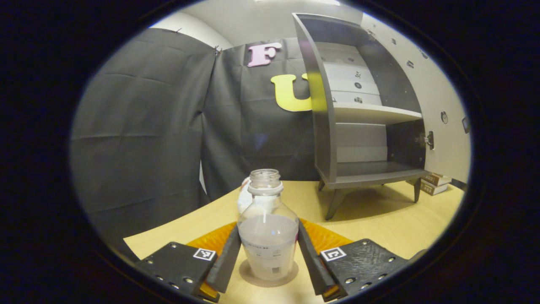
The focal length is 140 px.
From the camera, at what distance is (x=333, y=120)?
292 millimetres

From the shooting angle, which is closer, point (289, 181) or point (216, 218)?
point (216, 218)

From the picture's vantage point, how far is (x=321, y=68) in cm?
27.4

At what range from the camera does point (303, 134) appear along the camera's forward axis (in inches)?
28.95

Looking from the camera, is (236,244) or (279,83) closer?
(236,244)

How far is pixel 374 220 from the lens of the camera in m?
0.256

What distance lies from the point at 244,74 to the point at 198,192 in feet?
3.219

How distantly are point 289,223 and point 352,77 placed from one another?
2.541 ft

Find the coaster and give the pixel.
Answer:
(269, 283)

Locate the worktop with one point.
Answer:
(380, 223)

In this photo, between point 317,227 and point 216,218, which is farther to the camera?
point 216,218

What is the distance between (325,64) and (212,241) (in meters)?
0.837

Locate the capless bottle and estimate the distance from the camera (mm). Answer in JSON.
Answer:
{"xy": [268, 237], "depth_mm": 93}

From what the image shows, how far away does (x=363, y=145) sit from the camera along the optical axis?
1.651 feet

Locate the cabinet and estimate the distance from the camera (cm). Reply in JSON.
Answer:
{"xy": [363, 114], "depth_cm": 32.4}

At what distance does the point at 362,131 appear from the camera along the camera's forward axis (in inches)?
19.50

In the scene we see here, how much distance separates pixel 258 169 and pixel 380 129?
2.371 feet

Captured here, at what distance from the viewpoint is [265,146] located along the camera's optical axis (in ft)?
2.586

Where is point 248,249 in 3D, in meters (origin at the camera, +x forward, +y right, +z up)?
(0.098, -0.021, -0.105)

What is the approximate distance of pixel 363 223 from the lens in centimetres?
25.5

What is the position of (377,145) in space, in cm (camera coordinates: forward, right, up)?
(48.5, 50.8, 4.2)
